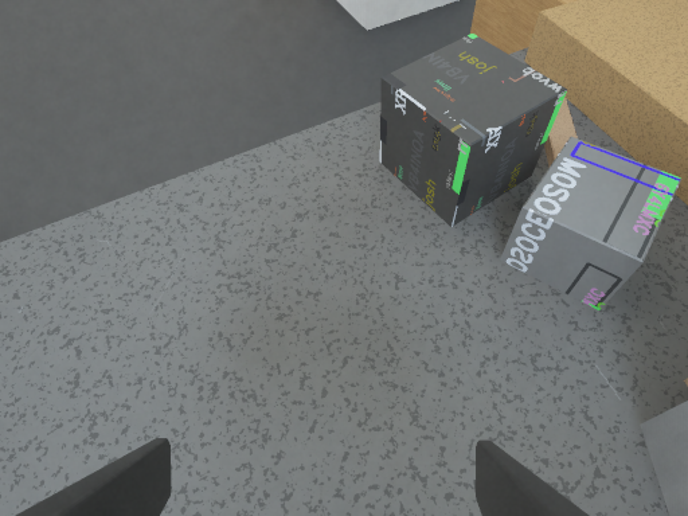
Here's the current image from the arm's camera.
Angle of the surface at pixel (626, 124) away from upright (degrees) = 0 degrees
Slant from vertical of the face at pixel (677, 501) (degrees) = 0 degrees
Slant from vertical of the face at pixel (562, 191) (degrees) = 90 degrees
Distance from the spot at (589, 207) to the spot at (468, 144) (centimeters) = 6cm
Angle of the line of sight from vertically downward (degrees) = 34 degrees
